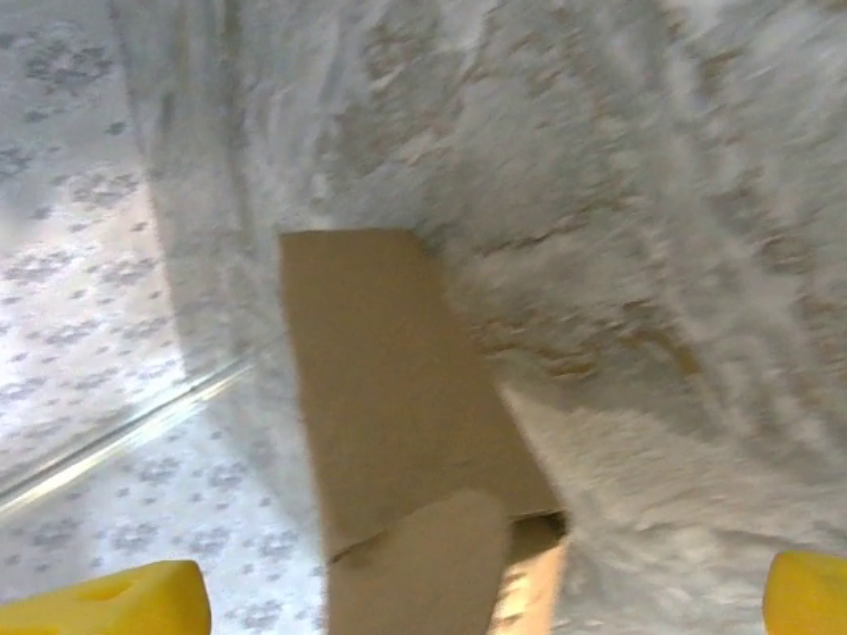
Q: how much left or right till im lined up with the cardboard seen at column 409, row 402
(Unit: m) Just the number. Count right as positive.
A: -0.020
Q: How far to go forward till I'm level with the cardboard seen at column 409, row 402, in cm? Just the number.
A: 7.7
